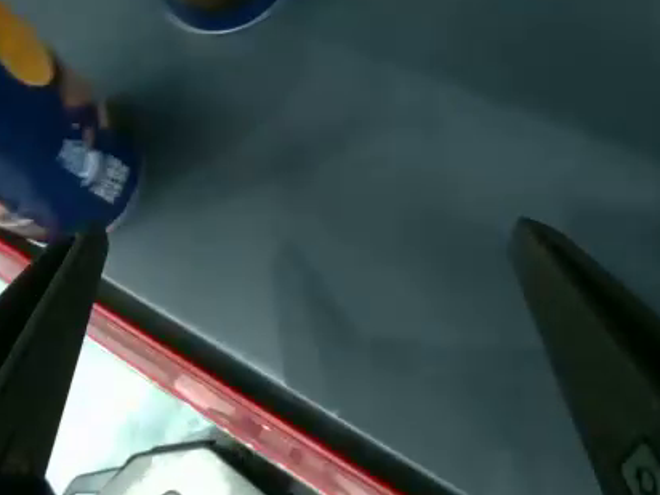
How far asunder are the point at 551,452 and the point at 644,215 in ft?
0.28

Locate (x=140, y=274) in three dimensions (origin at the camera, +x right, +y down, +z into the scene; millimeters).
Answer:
(-76, 11, 204)

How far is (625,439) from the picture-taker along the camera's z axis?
0.09 meters

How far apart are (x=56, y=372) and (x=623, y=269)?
176mm

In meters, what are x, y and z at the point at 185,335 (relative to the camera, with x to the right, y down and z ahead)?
(-0.055, 0.034, 0.195)

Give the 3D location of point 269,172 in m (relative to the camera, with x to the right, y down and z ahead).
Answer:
(-0.025, -0.030, 0.211)

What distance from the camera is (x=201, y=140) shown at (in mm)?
219

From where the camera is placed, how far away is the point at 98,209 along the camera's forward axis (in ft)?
0.64

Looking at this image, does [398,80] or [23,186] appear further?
[398,80]

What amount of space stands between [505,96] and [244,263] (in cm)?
11.8

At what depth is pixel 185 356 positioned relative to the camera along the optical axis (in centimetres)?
19.4

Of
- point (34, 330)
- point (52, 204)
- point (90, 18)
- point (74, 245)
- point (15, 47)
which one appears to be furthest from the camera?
point (90, 18)

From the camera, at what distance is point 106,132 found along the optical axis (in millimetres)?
191

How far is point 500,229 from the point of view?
0.20 meters

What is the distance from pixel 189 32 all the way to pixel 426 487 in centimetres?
21.0

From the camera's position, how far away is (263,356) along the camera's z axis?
0.19 metres

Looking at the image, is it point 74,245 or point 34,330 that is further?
point 74,245

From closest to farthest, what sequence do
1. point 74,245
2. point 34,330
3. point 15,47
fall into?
point 34,330 → point 74,245 → point 15,47

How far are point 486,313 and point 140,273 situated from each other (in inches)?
5.13

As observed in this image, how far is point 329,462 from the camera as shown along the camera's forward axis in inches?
7.06

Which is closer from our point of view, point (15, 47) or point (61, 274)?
point (61, 274)

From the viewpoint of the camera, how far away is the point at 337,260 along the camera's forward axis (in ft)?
0.65

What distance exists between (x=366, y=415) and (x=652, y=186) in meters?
0.13
